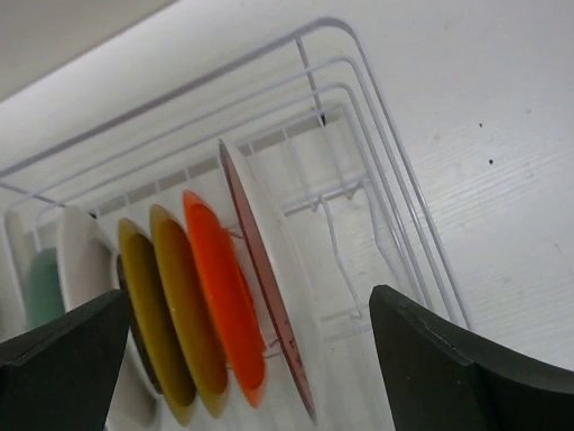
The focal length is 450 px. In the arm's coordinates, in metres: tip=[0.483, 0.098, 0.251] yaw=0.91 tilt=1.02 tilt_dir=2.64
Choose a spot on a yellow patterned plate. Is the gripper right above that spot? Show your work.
Yellow patterned plate: at (146, 292)
Going straight down, the gripper lands at: (284, 295)
Gap right in the picture ≈ -0.082 m
Gap up in the picture ≈ 0.003 m
Picture right, in the arm's axes = (cos(yaw), sin(yaw)) = (cos(0.91), sin(0.91)) = (0.614, 0.790)
Picture up, in the arm's axes = (-sin(yaw), cos(yaw)) = (-0.790, 0.614)
Move = gap right × picture right + gap up × picture up = -0.082 × (0.614, 0.790) + 0.003 × (-0.790, 0.614) = (-0.053, -0.063) m
Target = tip + move = (0.483, 0.098) + (-0.053, -0.063) = (0.430, 0.035) m
Length of the move = √((-0.053)² + (-0.063)²) = 0.082 m
Lined up (within 0.02 m)? 0.082 ≥ 0.02, so no
